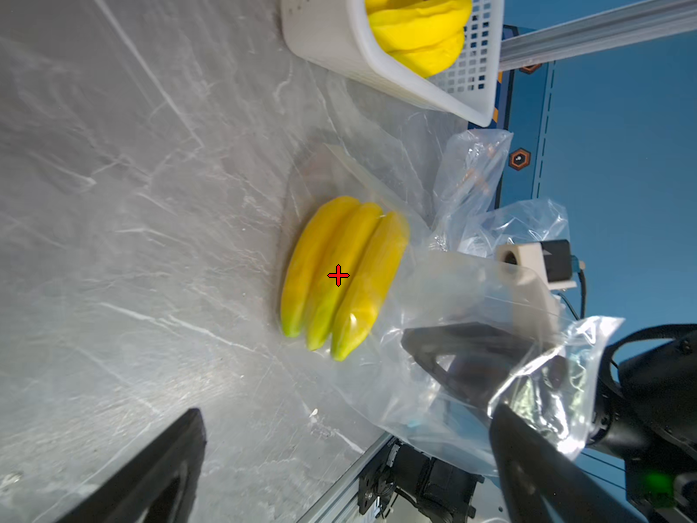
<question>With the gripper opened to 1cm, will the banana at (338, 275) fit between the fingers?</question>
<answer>no</answer>
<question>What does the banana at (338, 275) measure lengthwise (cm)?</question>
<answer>13</answer>
